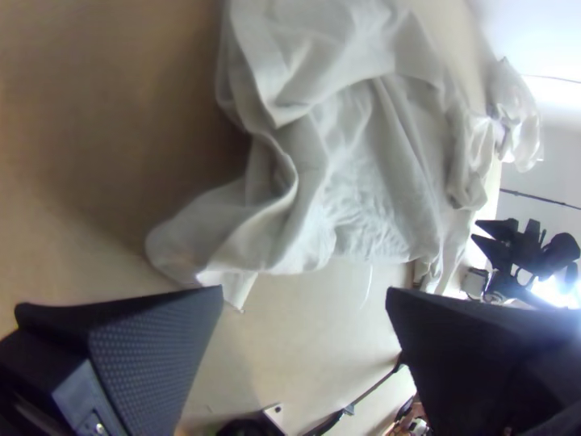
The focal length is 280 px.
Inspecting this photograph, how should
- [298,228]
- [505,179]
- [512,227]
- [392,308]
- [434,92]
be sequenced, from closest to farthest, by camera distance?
[392,308] → [298,228] → [434,92] → [512,227] → [505,179]

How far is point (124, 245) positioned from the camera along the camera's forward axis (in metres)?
0.133

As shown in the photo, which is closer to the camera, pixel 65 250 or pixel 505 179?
pixel 65 250

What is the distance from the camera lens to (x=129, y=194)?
0.130 meters

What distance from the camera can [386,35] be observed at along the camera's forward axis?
18.6 cm

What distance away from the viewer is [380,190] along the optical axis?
263 mm

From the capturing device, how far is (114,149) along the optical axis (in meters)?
0.120

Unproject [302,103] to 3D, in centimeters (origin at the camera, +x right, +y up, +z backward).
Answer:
(0.6, 5.8, -13.4)

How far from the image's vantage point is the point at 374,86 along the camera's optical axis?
8.29 inches

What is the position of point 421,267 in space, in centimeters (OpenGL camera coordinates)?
(18.1, -6.8, -35.1)

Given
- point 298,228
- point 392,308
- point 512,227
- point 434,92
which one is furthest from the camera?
point 512,227

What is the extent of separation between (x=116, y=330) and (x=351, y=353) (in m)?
0.313

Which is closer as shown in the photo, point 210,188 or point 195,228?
point 195,228

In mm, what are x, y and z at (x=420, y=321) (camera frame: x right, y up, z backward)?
(41, -33, -78)

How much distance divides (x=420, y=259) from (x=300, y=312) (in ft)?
0.650

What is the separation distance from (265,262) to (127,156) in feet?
0.299

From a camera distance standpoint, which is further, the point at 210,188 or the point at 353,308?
the point at 353,308

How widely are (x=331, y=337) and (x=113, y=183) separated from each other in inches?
9.61

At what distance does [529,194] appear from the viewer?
1.102m

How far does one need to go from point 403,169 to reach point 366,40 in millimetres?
130

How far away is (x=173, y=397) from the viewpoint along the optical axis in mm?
68

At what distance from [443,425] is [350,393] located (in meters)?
0.337

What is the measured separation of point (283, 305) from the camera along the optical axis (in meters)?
0.217
